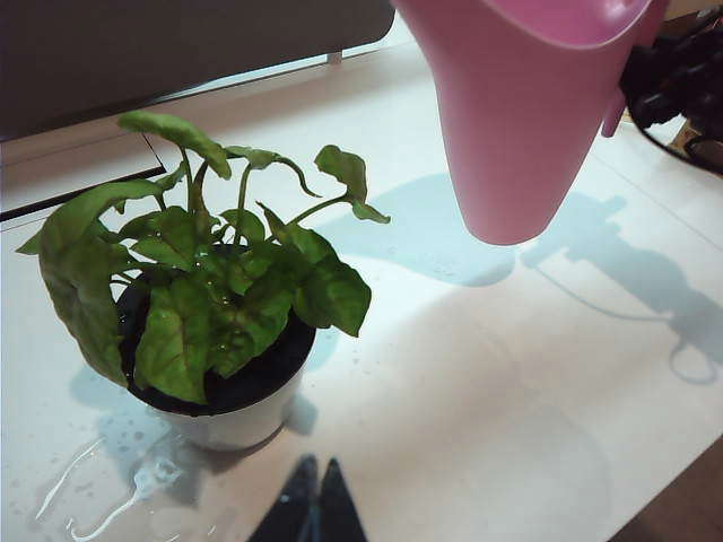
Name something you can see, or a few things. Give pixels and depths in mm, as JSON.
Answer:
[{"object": "can", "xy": [520, 112], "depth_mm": 371}, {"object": "plant", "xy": [216, 293], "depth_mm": 263}]

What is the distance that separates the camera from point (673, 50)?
40.2 cm

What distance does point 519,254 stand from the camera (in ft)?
1.934

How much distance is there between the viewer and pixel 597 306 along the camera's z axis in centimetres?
55.2

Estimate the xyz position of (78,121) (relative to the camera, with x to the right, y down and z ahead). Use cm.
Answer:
(-37.2, -19.2, 65.5)

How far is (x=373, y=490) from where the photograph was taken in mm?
409

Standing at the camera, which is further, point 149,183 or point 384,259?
point 384,259

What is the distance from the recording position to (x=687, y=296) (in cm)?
57.3

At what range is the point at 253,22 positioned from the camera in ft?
2.251

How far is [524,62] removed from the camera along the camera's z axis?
0.336 metres

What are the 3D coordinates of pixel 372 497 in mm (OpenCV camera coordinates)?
(1, 177, 405)

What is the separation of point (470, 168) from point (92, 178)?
44.1cm

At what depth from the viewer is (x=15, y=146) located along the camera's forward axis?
621 mm

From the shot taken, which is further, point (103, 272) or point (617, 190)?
point (617, 190)

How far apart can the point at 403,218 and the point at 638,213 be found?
30.5cm

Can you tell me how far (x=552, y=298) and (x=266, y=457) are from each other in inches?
13.20

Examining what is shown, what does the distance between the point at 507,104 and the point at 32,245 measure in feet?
1.006

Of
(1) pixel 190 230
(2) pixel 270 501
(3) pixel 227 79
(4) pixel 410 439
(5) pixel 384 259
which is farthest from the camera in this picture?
(3) pixel 227 79
